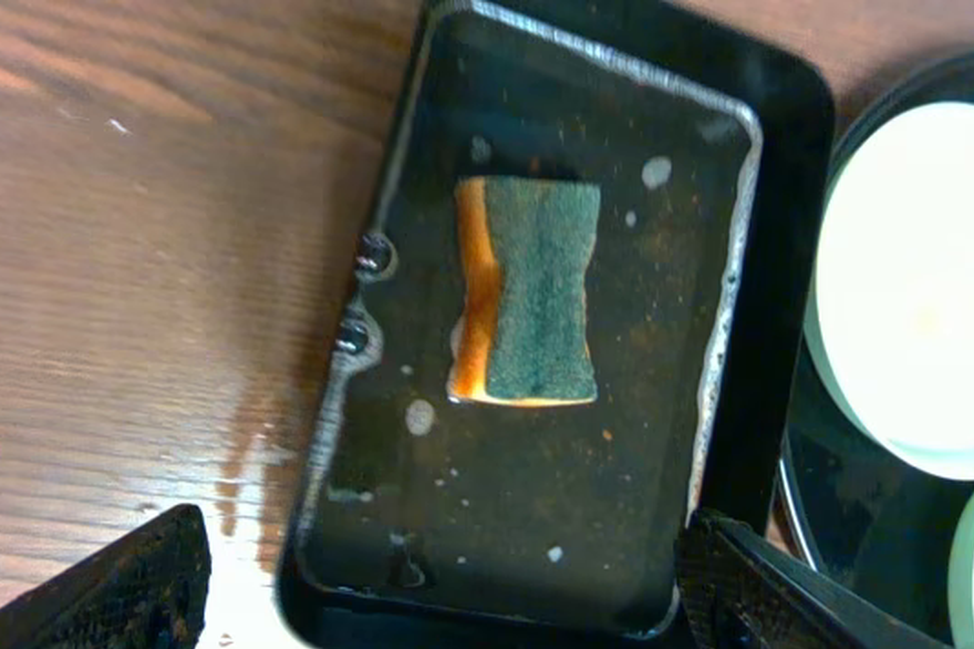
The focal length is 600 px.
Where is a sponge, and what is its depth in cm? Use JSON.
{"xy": [526, 219], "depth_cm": 23.2}
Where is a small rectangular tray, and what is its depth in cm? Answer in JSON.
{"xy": [502, 518], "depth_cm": 24.8}
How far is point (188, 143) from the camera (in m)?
0.229
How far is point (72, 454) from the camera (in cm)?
21.3
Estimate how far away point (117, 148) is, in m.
0.223
